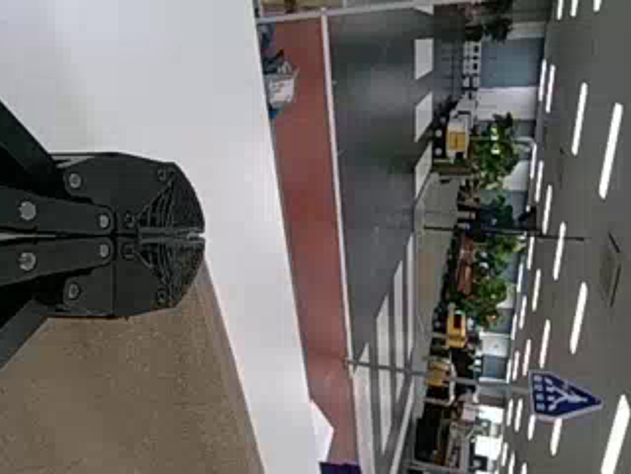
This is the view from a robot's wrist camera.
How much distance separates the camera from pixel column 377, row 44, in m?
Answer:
4.220 m.
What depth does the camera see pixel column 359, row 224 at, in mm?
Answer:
4070 mm.
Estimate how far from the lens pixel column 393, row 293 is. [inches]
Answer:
224.5 in.
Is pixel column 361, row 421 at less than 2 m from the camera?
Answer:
No.
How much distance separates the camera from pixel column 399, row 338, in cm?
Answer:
630.7 cm.
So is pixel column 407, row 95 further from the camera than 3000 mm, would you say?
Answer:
Yes.
